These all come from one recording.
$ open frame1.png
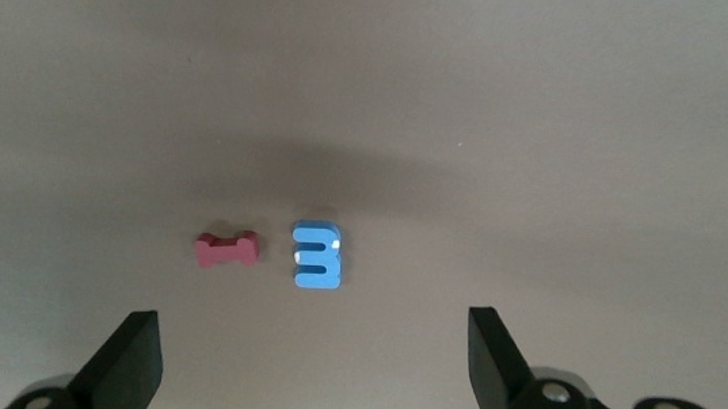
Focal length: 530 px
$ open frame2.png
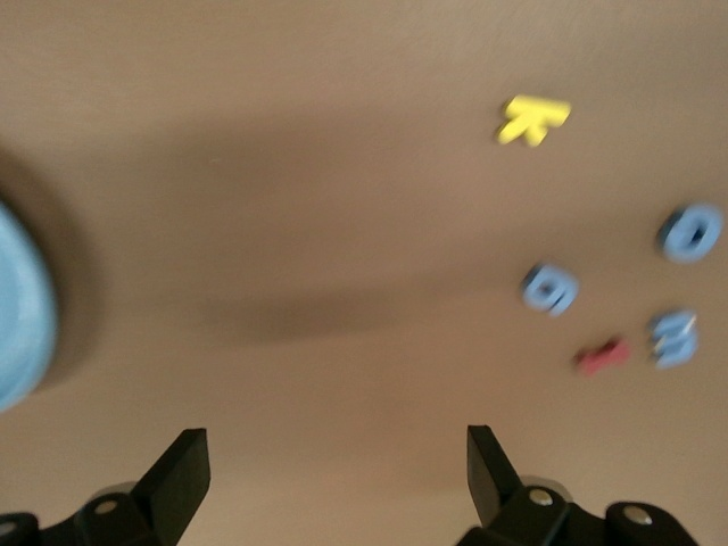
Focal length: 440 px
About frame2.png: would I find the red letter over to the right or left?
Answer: Right.
